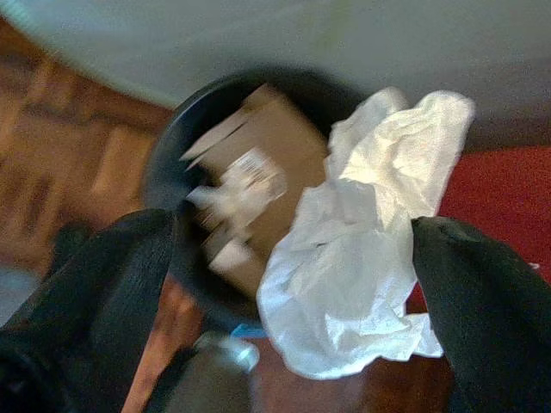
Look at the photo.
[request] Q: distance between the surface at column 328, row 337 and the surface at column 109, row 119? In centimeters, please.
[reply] 66.5 centimeters
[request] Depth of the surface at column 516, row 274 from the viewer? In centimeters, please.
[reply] 6.4 centimeters
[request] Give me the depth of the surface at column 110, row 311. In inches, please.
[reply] 2.5 inches
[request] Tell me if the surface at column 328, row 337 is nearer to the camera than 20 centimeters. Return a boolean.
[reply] true
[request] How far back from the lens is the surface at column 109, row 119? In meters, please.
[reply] 0.651 meters
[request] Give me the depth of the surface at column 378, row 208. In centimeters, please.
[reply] 10.2 centimeters
